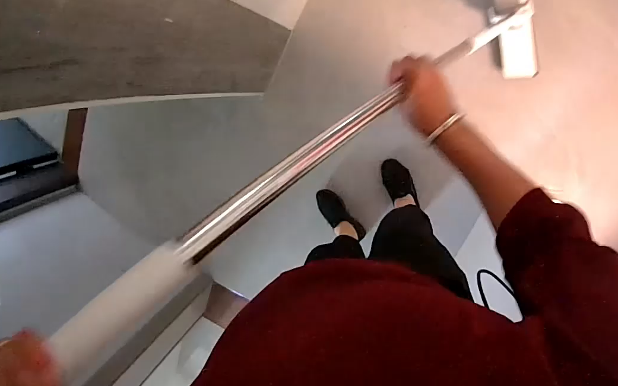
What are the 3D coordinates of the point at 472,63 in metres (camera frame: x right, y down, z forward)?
(0.523, -0.427, 1.058)

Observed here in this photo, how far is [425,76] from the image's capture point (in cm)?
40.6

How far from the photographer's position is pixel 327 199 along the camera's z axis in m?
1.377

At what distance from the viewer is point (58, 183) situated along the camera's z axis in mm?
1764

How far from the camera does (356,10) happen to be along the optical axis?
3.973ft

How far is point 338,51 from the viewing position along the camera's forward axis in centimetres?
130.8

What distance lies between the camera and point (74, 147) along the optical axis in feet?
5.546

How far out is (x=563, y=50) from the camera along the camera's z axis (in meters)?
0.934

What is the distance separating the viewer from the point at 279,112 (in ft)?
4.949

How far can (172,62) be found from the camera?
2.449ft

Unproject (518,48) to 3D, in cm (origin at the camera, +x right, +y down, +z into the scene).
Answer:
(65.9, -46.6, 96.7)

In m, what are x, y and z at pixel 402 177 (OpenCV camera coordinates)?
(0.319, -0.053, 1.232)
